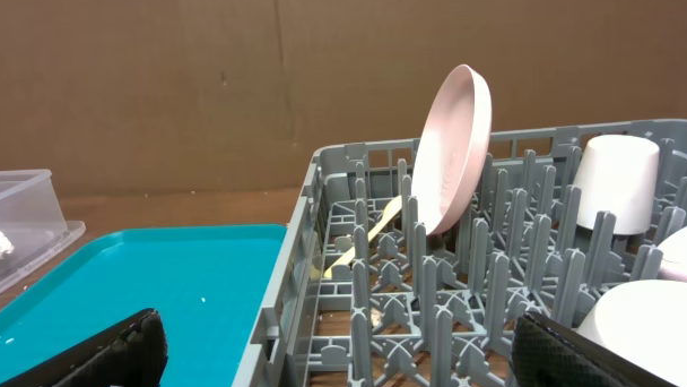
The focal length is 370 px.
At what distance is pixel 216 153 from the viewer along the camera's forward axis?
2.101 ft

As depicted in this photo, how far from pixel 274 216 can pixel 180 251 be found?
5.50 inches

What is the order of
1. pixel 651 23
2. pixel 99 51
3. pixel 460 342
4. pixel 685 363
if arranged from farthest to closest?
pixel 99 51, pixel 651 23, pixel 460 342, pixel 685 363

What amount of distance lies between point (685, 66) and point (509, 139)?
0.283 m

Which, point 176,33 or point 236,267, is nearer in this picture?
point 236,267

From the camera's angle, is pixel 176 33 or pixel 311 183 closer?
pixel 311 183

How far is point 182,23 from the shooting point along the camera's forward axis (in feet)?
1.804

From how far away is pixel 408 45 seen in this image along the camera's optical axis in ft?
1.760

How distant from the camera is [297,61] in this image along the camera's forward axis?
56.0 centimetres

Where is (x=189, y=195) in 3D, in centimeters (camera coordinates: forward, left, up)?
(67.3, 28.6, -0.3)

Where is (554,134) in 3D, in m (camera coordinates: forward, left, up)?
(0.487, -0.279, 0.078)

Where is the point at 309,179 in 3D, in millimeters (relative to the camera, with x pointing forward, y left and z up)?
(414, 39, 16)

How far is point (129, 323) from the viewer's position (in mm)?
81

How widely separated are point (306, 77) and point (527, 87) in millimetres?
333

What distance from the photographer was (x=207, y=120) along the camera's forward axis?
615 millimetres

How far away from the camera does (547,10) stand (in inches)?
19.88

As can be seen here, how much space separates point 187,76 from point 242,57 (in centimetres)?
10.0

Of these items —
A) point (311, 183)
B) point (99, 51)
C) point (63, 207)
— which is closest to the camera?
point (311, 183)

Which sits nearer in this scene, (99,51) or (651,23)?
(651,23)

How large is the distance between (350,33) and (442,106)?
190 mm

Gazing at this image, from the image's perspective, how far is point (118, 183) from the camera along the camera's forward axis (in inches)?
27.22

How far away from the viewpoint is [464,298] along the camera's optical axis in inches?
13.36

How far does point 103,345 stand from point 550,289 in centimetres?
35.8
